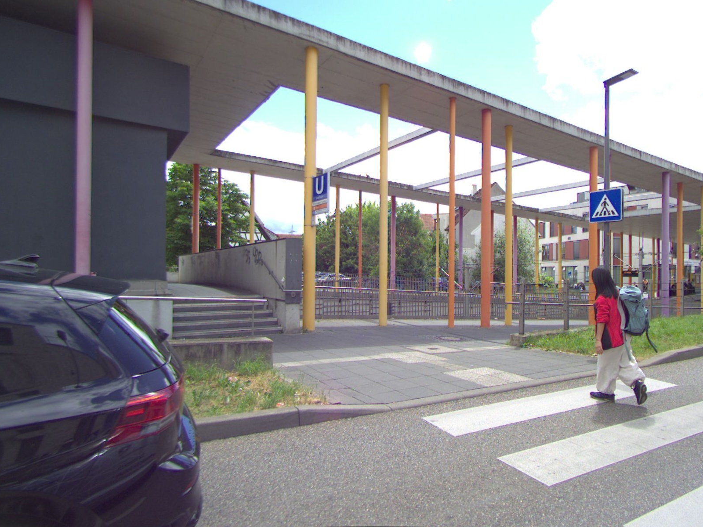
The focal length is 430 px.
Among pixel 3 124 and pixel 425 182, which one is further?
pixel 425 182

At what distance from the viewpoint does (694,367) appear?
6.42 meters

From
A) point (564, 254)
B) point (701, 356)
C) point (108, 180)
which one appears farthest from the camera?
point (564, 254)

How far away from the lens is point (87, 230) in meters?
8.57

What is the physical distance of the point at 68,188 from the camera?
8570 mm

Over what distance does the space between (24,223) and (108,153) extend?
1.91 metres

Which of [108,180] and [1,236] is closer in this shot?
[1,236]

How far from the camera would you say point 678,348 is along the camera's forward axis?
731 cm

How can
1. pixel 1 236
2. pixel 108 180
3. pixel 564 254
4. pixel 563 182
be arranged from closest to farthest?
pixel 1 236
pixel 108 180
pixel 563 182
pixel 564 254

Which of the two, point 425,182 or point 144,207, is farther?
point 425,182

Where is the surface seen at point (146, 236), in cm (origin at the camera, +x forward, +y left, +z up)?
(925, 422, 55)

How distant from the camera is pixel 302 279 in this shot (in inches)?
388

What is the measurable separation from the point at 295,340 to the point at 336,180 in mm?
16979

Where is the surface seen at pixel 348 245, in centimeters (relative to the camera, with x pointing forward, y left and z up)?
(4395, 29, 174)

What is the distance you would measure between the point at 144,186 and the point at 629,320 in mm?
8912

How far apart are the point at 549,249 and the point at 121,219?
75.6 metres

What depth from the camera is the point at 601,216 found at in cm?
817

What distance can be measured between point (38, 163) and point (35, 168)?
0.35ft

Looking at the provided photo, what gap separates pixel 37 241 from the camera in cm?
834

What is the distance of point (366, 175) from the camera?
921 inches

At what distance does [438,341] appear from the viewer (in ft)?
28.5

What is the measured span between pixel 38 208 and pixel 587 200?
34.4 feet

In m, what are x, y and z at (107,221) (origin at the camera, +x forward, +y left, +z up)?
(8.90, 4.82, 0.79)
